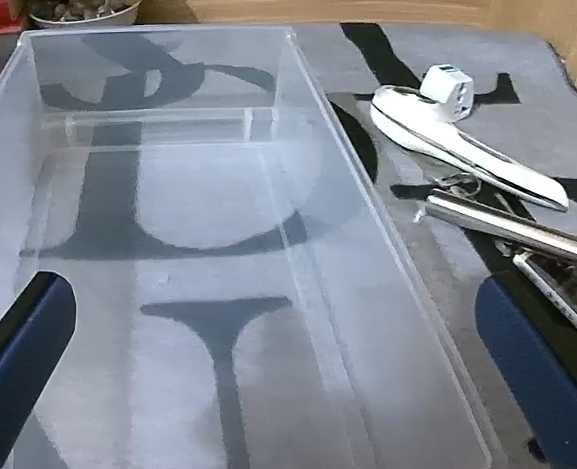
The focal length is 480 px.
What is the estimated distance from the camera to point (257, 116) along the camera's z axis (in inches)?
11.90

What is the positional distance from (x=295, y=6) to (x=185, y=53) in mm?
274

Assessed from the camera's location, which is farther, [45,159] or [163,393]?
[45,159]

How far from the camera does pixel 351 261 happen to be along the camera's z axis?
0.628 feet

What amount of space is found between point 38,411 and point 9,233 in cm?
9.0

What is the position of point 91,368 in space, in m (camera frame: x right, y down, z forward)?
(-0.081, 0.059, 0.186)

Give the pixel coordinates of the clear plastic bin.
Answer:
(434, 335)

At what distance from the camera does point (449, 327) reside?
0.221 meters

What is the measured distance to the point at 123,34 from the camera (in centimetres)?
24.6

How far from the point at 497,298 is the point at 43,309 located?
0.098 m

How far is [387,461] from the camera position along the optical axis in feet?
0.556

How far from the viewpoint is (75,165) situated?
0.272 metres

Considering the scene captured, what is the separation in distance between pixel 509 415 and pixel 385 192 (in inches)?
6.07

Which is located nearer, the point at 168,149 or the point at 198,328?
the point at 198,328

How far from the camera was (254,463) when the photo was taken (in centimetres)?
16.8

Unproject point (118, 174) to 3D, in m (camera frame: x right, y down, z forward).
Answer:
(-0.101, -0.034, 0.273)

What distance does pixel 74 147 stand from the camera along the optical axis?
0.925 ft

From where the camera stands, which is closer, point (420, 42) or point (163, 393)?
point (163, 393)
